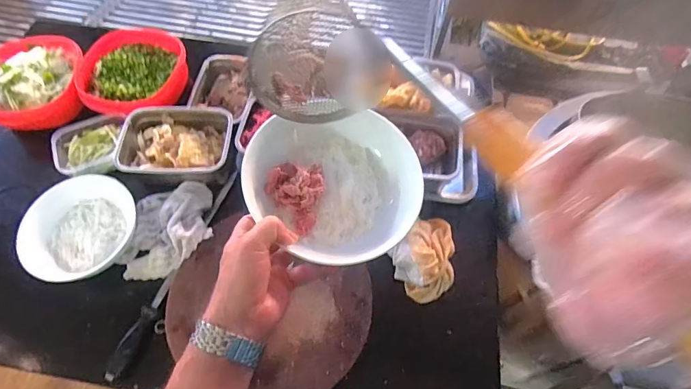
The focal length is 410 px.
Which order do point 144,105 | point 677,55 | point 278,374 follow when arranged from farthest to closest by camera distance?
1. point 677,55
2. point 144,105
3. point 278,374

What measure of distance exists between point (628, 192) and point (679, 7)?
1.99 m

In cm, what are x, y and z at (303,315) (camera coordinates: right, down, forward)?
(-7.0, 19.8, 67.3)

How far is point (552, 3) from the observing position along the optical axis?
1695 millimetres

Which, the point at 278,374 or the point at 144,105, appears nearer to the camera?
the point at 278,374

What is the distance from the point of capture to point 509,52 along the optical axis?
183.4 cm

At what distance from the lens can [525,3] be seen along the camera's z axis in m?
1.75

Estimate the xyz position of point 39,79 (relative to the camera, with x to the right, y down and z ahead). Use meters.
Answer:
(-0.623, -0.233, 0.804)

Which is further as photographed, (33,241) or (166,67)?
(166,67)

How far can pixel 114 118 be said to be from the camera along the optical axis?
0.81 m

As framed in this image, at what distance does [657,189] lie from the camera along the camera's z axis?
158mm

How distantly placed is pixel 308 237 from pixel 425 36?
1719mm

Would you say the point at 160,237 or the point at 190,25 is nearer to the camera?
the point at 160,237

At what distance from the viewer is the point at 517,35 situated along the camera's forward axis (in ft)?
6.07

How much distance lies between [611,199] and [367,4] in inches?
85.06

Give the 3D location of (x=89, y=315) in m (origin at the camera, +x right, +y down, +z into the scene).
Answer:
(-0.435, 0.206, 0.683)

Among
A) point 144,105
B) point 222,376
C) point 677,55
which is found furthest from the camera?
point 677,55

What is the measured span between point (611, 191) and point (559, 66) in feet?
6.45

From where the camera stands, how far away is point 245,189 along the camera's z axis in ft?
1.38

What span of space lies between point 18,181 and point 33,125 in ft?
0.40

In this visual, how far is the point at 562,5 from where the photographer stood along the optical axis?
1686mm

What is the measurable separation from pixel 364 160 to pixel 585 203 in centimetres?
34.4

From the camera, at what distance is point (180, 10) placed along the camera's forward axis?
1.99 meters
